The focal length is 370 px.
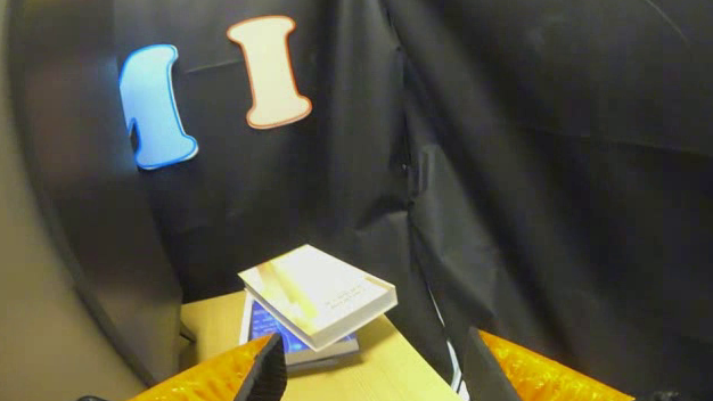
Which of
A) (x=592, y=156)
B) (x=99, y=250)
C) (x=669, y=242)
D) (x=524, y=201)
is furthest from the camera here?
(x=524, y=201)

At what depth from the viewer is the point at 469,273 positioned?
0.797 m

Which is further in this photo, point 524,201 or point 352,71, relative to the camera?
point 352,71

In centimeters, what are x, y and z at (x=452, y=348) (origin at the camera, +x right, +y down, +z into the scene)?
(25.6, 45.7, 88.3)

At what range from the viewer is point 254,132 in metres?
0.800

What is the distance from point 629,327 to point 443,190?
544mm

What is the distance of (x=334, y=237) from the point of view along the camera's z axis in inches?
37.04

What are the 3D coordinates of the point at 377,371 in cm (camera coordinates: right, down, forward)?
(3.0, 30.1, 50.2)

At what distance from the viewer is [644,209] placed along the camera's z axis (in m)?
0.393

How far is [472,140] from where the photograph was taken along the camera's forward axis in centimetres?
68.8

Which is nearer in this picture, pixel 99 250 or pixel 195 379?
pixel 195 379

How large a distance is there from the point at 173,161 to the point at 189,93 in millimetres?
174

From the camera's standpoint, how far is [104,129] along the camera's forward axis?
1.306ft

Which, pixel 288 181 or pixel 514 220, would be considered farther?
pixel 288 181

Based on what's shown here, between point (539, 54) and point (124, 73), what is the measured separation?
799 mm

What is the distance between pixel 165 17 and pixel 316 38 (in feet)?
1.252

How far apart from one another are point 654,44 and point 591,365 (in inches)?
24.61

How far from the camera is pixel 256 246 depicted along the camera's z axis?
2.778 ft

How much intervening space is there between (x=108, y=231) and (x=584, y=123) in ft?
2.164

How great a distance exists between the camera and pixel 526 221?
24.20 inches

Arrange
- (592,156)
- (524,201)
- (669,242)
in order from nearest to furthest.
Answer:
(669,242) → (592,156) → (524,201)

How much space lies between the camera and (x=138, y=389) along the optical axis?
0.294 metres

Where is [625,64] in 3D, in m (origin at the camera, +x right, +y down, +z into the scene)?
(0.359, -0.204, 0.352)
